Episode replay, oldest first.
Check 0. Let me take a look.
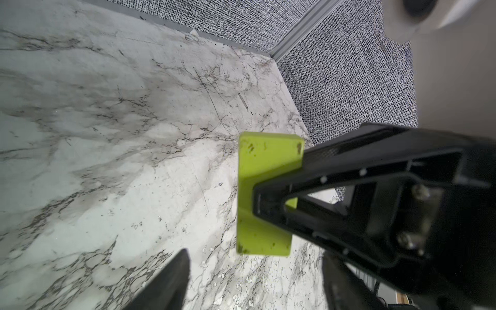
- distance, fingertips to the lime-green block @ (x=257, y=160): 5.1 centimetres
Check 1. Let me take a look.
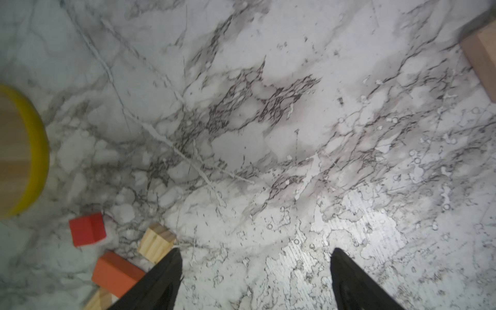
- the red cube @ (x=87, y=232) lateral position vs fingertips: left 19.2 centimetres
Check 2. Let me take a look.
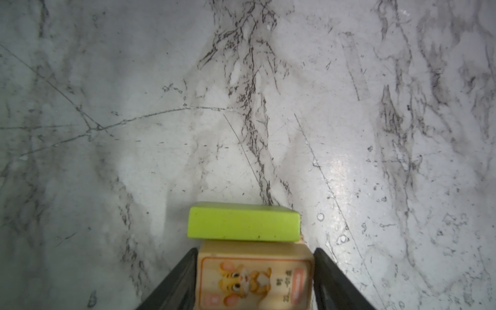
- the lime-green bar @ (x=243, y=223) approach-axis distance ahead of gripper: 0.7 centimetres
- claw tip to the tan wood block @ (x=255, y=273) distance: 1.2 centimetres
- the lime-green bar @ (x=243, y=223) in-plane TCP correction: left 0.5 centimetres, up 1.8 centimetres
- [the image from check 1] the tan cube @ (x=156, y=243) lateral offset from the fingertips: left 10.6 centimetres
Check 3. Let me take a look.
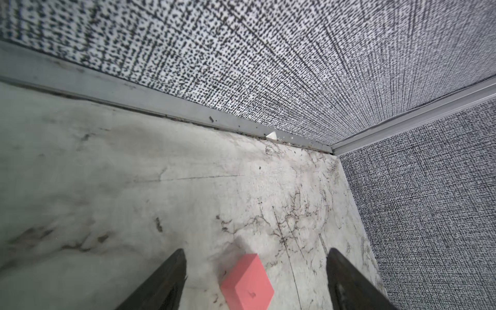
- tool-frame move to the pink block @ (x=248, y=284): left 0.4 centimetres, down 3.2 centimetres, forward 0.6 centimetres
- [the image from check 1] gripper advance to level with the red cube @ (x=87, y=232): 8.4 centimetres
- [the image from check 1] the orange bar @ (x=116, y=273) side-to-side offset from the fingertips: left 15.7 centimetres
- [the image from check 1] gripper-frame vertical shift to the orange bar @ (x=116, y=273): down 11.0 centimetres
